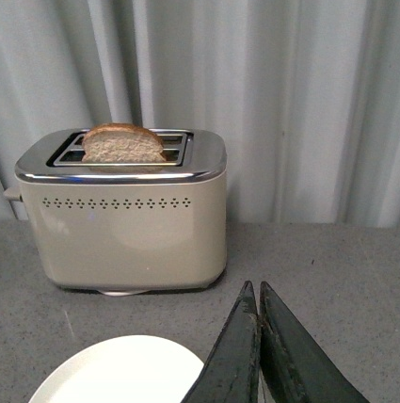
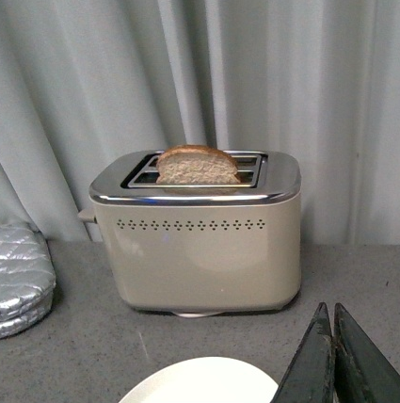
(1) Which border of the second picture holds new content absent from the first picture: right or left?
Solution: left
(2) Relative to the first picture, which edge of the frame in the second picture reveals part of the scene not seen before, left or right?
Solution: left
